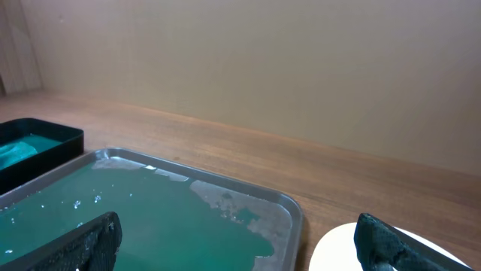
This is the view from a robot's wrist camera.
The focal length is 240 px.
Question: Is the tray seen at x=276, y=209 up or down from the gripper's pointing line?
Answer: Down

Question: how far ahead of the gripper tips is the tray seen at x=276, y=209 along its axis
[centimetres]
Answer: 22.0 centimetres

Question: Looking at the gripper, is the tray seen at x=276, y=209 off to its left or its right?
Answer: Right

